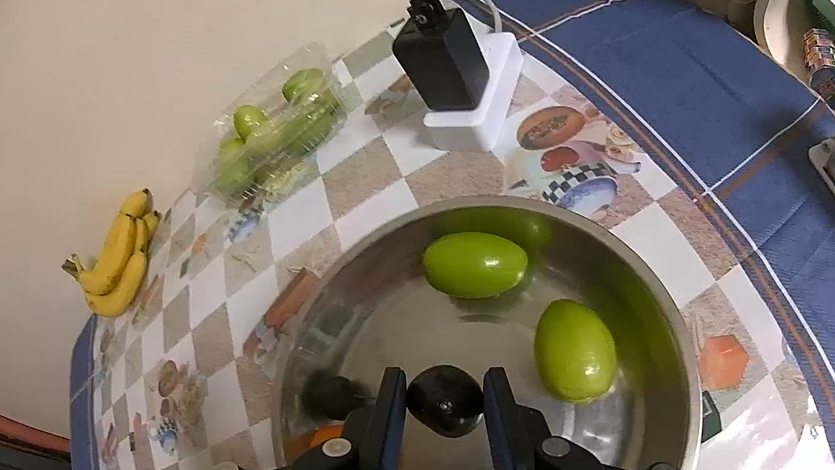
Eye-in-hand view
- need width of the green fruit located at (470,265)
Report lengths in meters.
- That'd be about 0.036 m.
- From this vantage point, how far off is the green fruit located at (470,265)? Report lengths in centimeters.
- About 19.4 cm from the camera.
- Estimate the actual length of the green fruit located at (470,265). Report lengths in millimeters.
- It's 57 mm long.
